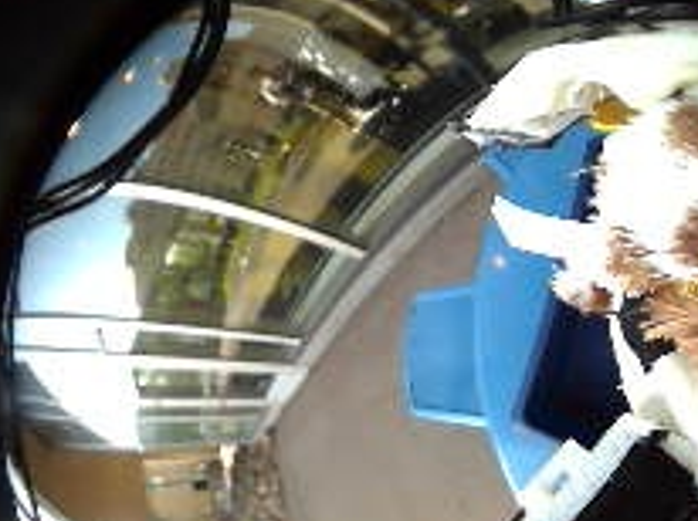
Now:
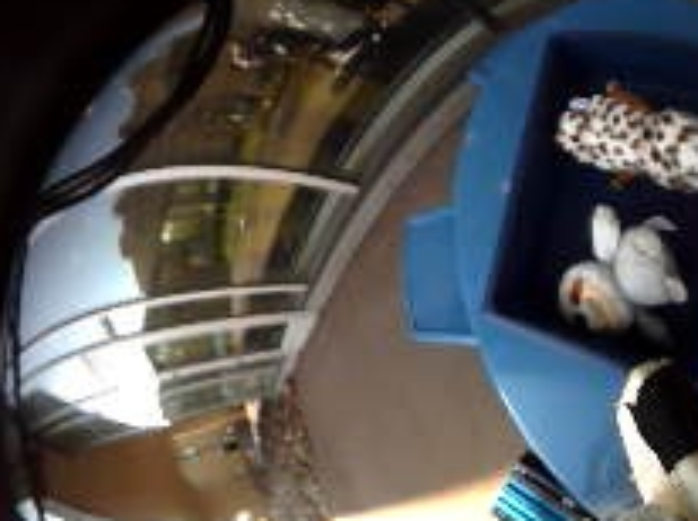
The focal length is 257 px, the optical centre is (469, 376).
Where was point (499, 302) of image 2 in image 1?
[530, 413]
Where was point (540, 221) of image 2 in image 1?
[567, 335]
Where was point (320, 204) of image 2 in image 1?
[324, 262]
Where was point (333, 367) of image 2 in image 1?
[317, 425]
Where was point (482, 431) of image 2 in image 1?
[471, 507]
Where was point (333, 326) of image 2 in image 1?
[322, 387]
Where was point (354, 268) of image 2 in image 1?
[350, 330]
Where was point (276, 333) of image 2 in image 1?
[262, 382]
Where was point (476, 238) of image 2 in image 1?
[497, 338]
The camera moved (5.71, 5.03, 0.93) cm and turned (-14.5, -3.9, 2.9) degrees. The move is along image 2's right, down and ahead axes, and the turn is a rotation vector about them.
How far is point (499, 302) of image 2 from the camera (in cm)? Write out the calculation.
In image 1: (530, 413)
Lens distortion: small
Without the rotation = (530, 413) rotated by (14.5, 3.9, -2.9) degrees = (549, 344)
Disparity in x = 549 - 499 = 50 px
Pixels from centre = 549 - 469 = 80 px
Depth = (focal length · move right - pixels from centre · move ahead) / disparity = (257 · 5.71 - 80 · 0.93) / 50 = (1467.47 - 74.4) / 50 = 1393.07 / 50 = 27.9 cm
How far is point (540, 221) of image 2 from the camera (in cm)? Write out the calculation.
In image 1: (567, 335)
Lens distortion: too large to triangulate
Depth ≈ 27.6 cm
